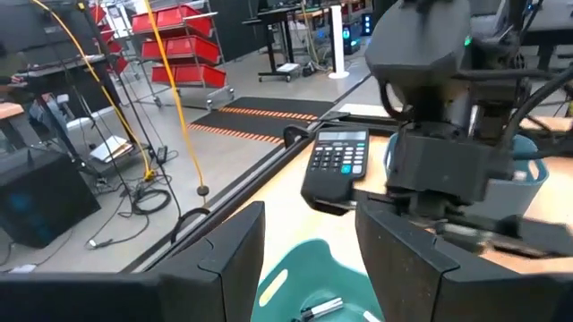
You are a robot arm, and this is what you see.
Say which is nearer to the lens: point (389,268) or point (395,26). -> Point (389,268).
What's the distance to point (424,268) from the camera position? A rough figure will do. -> Approximately 6 cm.
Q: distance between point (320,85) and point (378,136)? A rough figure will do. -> Approximately 339 cm.
